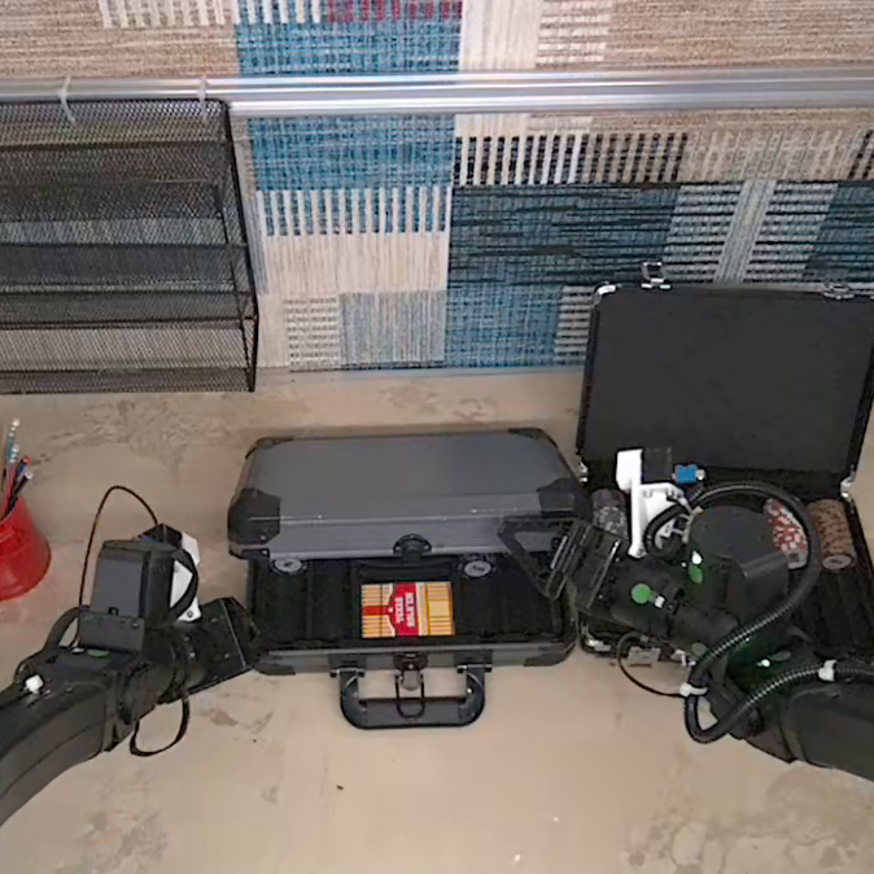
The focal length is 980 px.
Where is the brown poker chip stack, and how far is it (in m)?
(833, 547), 1.013 m
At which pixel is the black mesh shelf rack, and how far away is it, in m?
(56, 247), 1.121 m
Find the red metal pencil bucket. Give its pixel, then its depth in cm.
(8, 558), 97.9 cm
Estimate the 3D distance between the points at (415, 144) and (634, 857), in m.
0.725
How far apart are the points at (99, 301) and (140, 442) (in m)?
0.177
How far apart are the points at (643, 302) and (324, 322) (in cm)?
39.7
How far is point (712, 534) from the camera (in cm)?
69.0
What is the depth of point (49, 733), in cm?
58.2
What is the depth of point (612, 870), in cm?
85.3
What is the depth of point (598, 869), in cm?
85.5
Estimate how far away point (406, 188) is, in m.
1.073
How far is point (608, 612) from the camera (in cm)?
79.6
